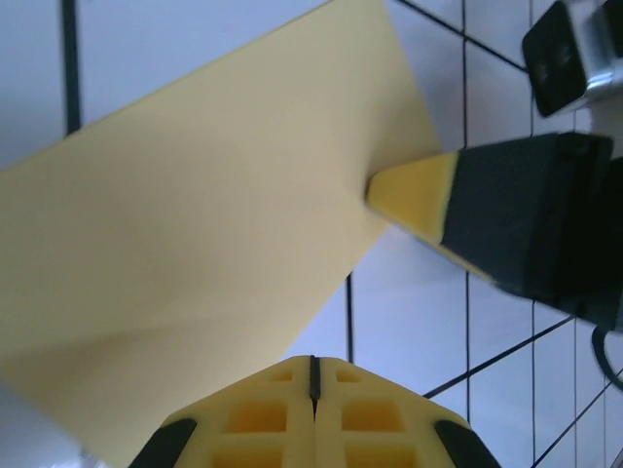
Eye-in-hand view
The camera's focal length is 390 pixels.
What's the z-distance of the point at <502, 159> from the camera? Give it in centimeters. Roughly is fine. 14 cm
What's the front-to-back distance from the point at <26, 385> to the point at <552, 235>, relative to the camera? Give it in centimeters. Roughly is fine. 5 cm
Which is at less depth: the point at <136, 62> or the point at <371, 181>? the point at <136, 62>
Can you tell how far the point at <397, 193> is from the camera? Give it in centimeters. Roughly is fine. 16 cm
